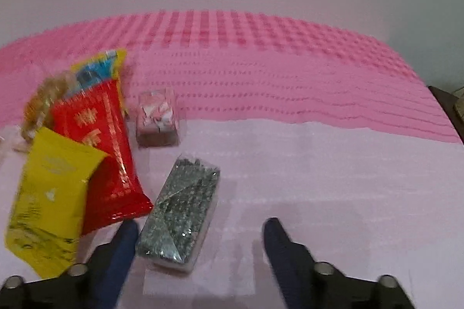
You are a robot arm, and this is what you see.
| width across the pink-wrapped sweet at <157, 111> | 32mm |
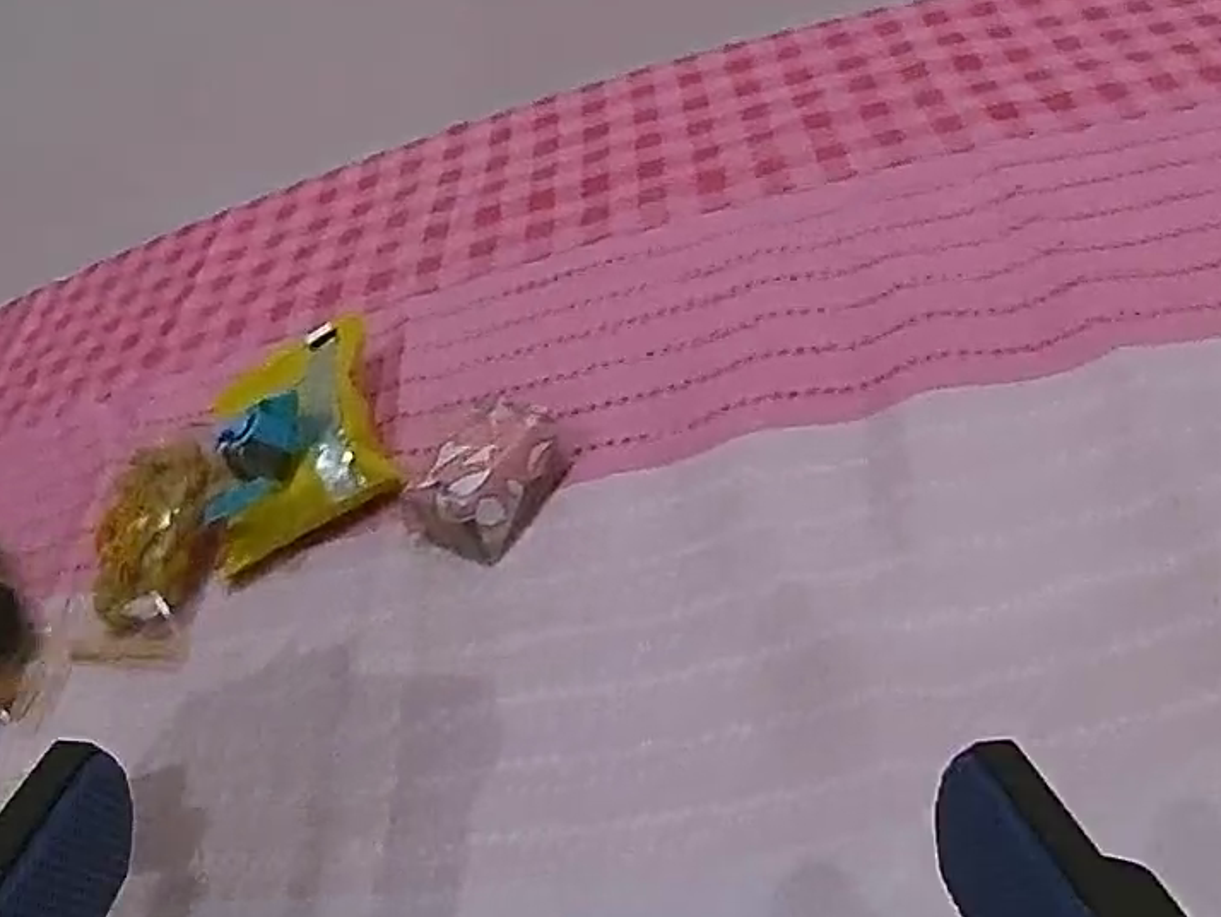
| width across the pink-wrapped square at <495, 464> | 50mm |
